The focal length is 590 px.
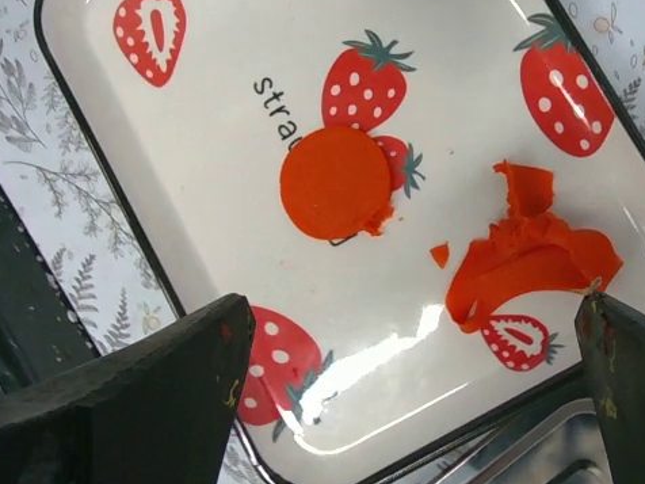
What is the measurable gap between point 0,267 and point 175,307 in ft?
0.418

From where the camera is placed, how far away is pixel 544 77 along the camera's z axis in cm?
30.4

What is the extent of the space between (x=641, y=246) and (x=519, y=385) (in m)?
0.098

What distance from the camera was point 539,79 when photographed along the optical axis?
305 millimetres

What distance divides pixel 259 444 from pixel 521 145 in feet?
0.716

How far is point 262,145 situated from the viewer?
348 mm

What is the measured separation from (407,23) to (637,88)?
0.133 metres

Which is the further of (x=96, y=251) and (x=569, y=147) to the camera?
(x=96, y=251)

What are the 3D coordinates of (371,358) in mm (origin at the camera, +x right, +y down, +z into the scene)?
(29, 65, 326)

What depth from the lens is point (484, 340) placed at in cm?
31.0

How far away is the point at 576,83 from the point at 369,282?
156mm

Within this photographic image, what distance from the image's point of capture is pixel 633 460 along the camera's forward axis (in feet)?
0.344

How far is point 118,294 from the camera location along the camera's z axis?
373 mm

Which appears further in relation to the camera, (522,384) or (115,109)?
(115,109)

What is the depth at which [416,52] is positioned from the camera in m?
0.325

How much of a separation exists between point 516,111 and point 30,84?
0.298m

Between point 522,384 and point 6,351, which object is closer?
point 522,384

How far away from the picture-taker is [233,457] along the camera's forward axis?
1.154 ft

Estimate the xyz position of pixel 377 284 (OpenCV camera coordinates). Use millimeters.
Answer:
(32, 23, 327)

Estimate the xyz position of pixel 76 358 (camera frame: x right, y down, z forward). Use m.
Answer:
(-0.145, 0.070, 0.379)

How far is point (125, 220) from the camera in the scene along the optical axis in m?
0.371
